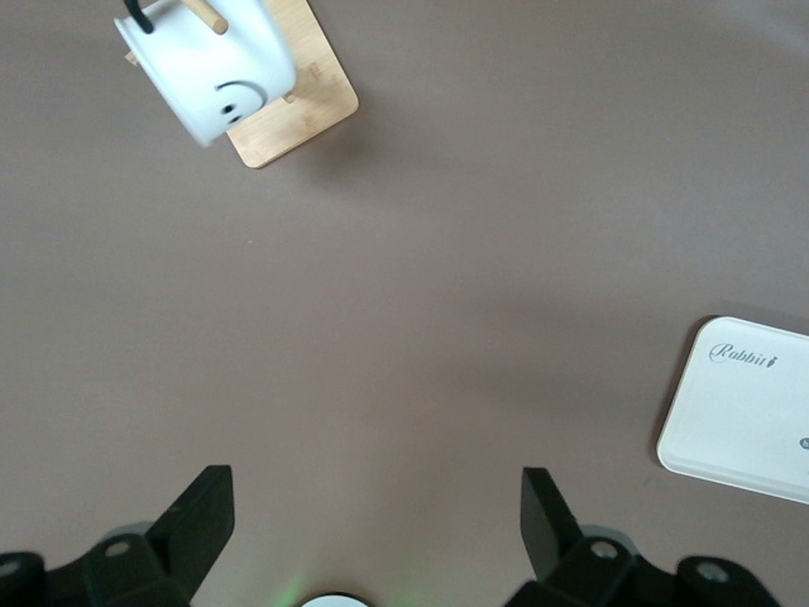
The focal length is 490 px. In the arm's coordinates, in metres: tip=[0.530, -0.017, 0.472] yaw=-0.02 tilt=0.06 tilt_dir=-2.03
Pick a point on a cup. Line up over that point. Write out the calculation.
Cup: at (202, 76)
Where the gripper would land: (410, 304)
Error right in the picture ≈ -0.124 m
Error up in the picture ≈ 0.193 m
Picture right, in the arm's axes = (cos(yaw), sin(yaw)) = (cos(-0.02), sin(-0.02)) = (1.000, -0.020)
Picture up, in the arm's axes = (-sin(yaw), cos(yaw)) = (0.020, 1.000)
Move = error right × picture right + error up × picture up = -0.124 × (1.000, -0.020) + 0.193 × (0.020, 1.000) = (-0.120, 0.195) m
Goal = tip + move = (0.530, -0.017) + (-0.120, 0.195) = (0.410, 0.178) m
Length of the move = √((-0.120)² + 0.195²) = 0.229 m
Already lined up (within 0.02 m)? 0.229 ≥ 0.02, so no
